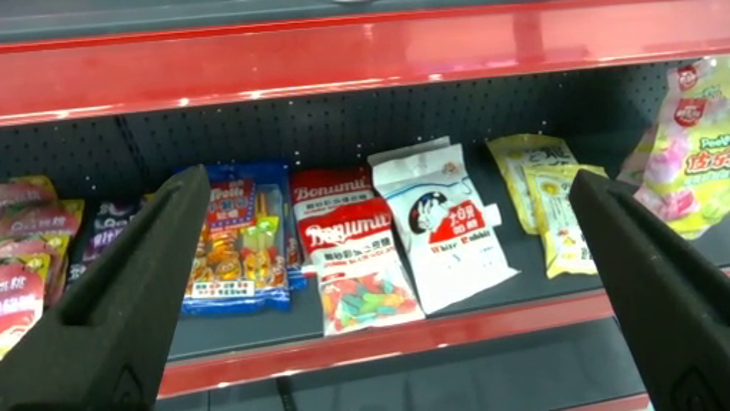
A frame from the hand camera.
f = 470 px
Which one's nearer, the spot at <249, 87> or the spot at <479, 141>?
Answer: Comparing how far the spot at <249, 87> and the spot at <479, 141> are from the camera, the nearer is the spot at <249, 87>.
By how much does the camera's distance to the spot at <360, 126> exceed its distance to the spot at <666, 132>?
Answer: Along the optical axis, the spot at <360, 126> is offset behind the spot at <666, 132> by 4.6 inches.
Which one's nearer, the spot at <10, 12> or the spot at <476, 110>?
Answer: In the comparison between the spot at <10, 12> and the spot at <476, 110>, the closer to the camera is the spot at <10, 12>.
Would you say the spot at <502, 127> sits under 10 inches away from the camera? Reply YES or NO.
Answer: NO
distance from the spot at <249, 87> to the spot at <479, 141>?
Answer: The 3D distance between the spot at <249, 87> and the spot at <479, 141> comes to 23.0 inches.
